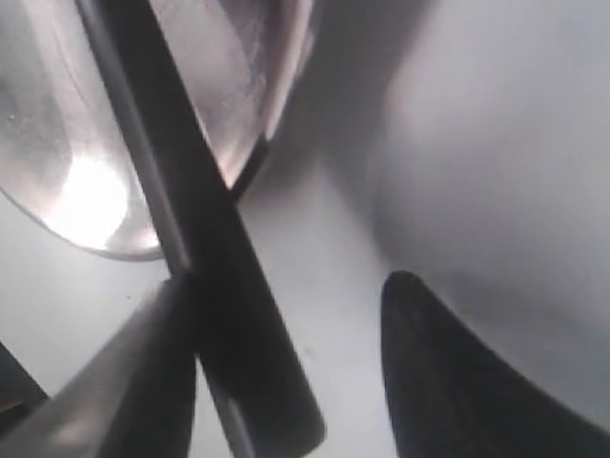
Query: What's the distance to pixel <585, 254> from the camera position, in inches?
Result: 4.3 in
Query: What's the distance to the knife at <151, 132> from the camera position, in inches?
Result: 4.6 in
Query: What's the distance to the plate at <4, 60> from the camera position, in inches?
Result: 8.4 in
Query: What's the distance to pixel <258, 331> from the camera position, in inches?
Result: 4.6 in
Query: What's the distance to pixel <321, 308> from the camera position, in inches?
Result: 6.3 in
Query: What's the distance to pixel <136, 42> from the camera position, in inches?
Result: 4.7 in
